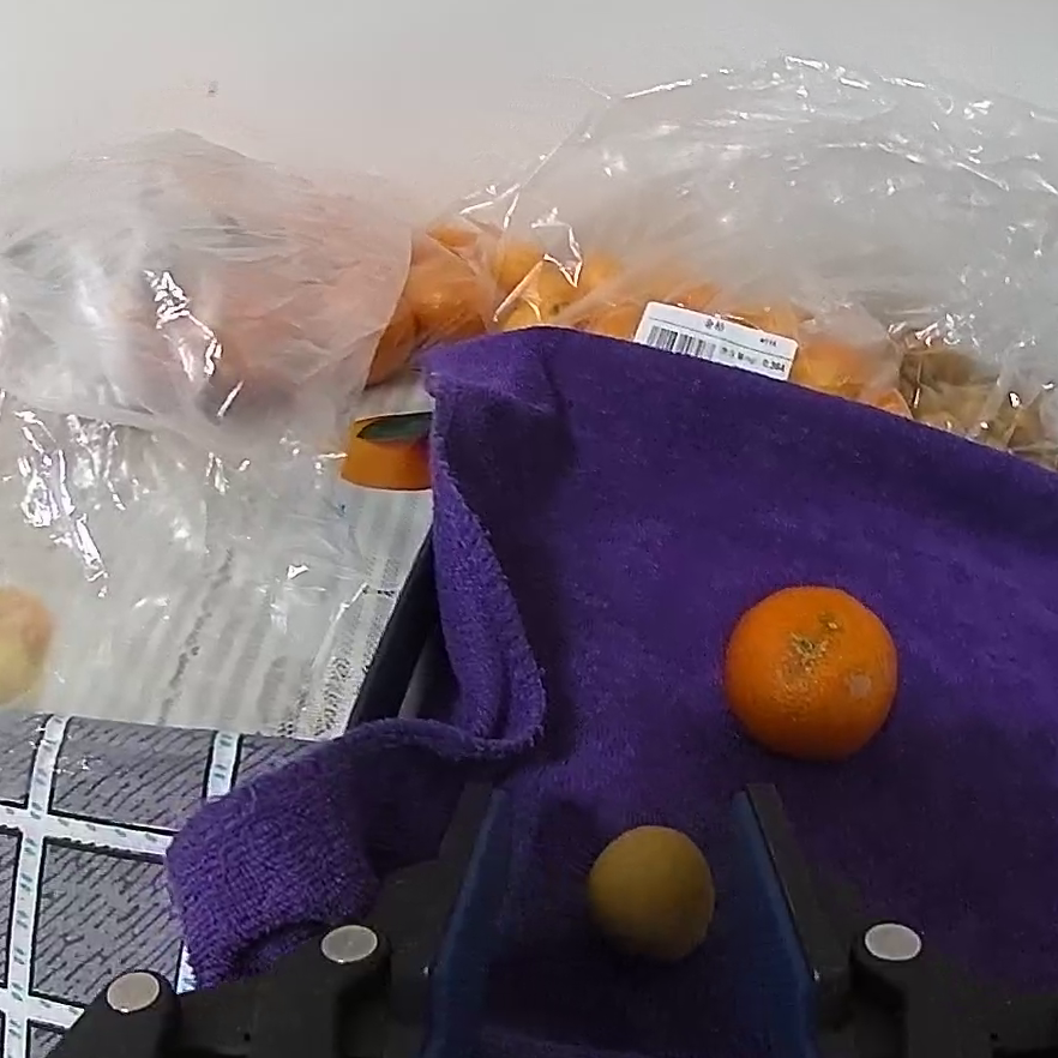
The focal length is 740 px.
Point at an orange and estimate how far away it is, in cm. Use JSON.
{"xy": [807, 662], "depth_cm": 15.4}
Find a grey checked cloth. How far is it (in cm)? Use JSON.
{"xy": [14, 852], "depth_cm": 10.9}
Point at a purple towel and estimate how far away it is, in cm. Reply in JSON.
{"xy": [1040, 813], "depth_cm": 17.1}
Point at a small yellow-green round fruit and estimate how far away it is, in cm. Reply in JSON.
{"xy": [647, 890], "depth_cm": 12.1}
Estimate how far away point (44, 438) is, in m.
0.152
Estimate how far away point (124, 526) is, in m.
0.161
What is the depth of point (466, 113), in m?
0.273
